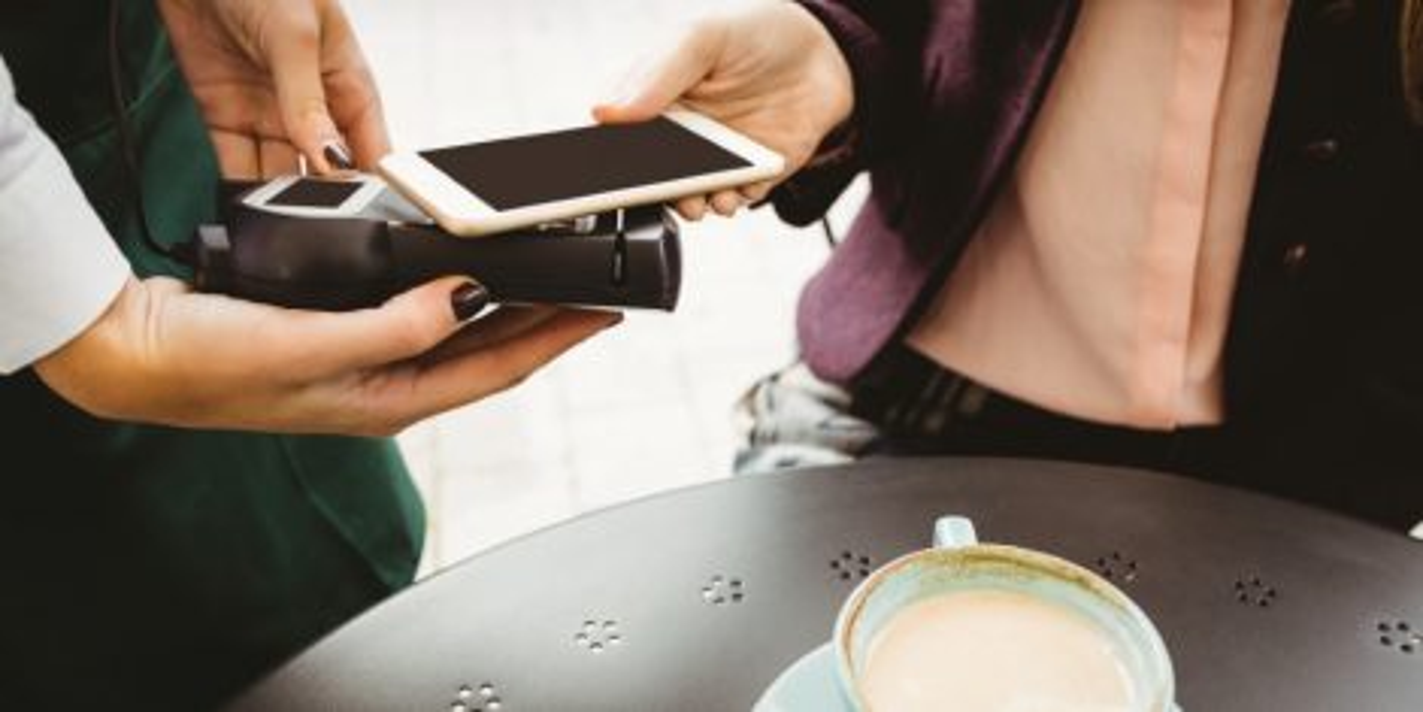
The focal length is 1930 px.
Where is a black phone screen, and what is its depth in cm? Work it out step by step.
Position in the image: (579, 162)
Opposite edges: (425, 159), (743, 159)
Span in the image = 743 - 425 = 318 px
Actual span ≈ 11.0 cm
Distance from the camera = focal length × actual span / span in the image = 1930 × 11.0 / 318 = 66.8 cm
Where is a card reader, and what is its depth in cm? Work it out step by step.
Position in the image: (425, 249)
Opposite edges: (195, 243), (679, 262)
Span in the image = √((679 - 195)² + (262 - 243)²) = 484 px
Actual span ≈ 16.1 cm
Distance from the camera = focal length × actual span / span in the image = 1930 × 16.1 / 484 = 64.2 cm
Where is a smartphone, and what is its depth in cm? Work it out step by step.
Position in the image: (576, 171)
Opposite edges: (398, 189), (779, 156)
Span in the image = √((779 - 398)² + (189 - 156)²) = 382 px
Actual span ≈ 13.1 cm
Distance from the camera = focal length × actual span / span in the image = 1930 × 13.1 / 382 = 66.2 cm
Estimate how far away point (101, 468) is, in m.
0.775
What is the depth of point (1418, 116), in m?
0.753
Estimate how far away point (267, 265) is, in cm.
64.7
